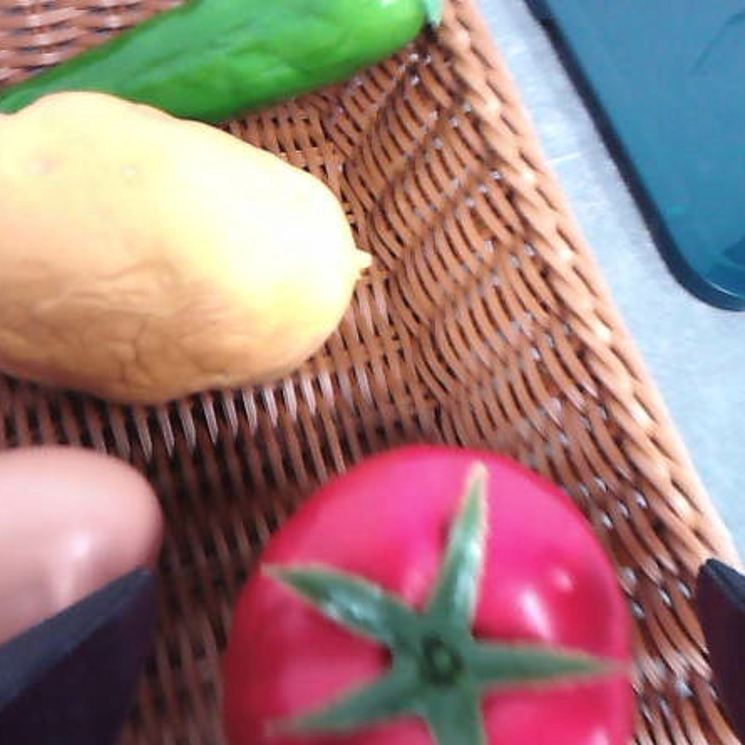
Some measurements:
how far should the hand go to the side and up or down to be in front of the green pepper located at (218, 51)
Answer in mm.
52 millimeters left, 86 millimeters up
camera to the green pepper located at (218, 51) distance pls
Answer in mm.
about 186 millimeters
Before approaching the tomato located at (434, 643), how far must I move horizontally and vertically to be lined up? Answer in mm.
0 millimeters left, 9 millimeters down
